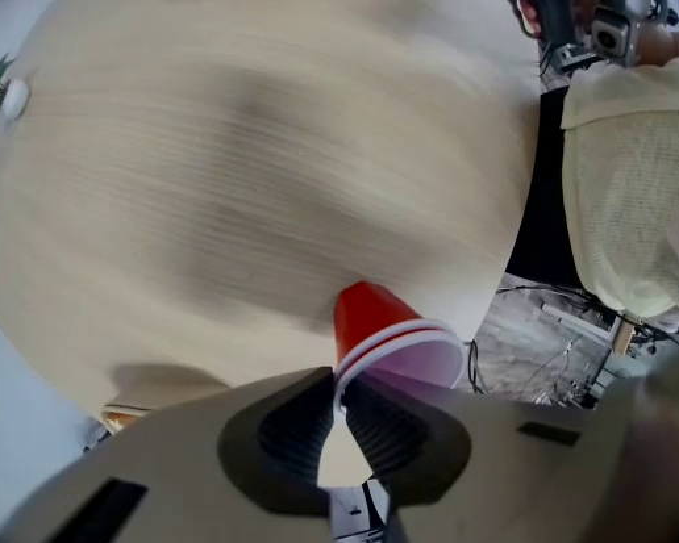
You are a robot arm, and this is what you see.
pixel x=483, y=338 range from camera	131 cm
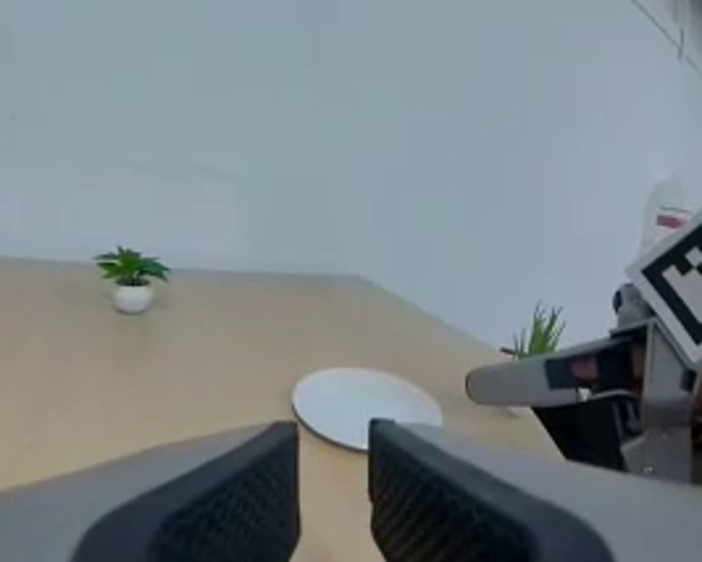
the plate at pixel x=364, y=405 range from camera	42 cm
